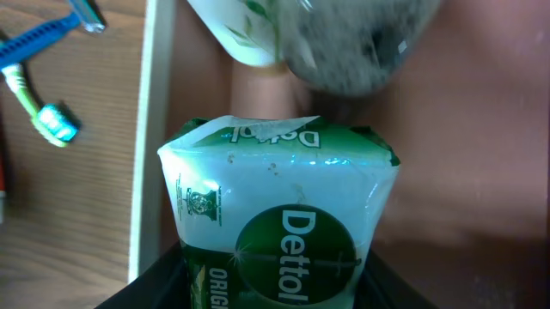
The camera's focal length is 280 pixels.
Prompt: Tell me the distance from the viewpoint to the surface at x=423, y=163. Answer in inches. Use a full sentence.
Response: Looking through the camera, the surface at x=423, y=163 is about 6.5 inches away.

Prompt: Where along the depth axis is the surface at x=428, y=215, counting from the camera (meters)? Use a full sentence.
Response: The distance between the lens and the surface at x=428, y=215 is 0.163 meters.

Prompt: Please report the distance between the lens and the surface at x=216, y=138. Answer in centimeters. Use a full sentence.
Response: In this image, the depth of the surface at x=216, y=138 is roughly 6.6 centimeters.

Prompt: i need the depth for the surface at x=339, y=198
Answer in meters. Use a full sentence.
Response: In camera coordinates, the surface at x=339, y=198 has a depth of 0.061 meters.

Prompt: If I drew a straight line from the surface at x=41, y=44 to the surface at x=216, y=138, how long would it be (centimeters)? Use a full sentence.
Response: The real-world distance between the surface at x=41, y=44 and the surface at x=216, y=138 is approximately 22.5 centimeters.

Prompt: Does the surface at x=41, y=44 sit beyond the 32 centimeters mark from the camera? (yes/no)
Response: no

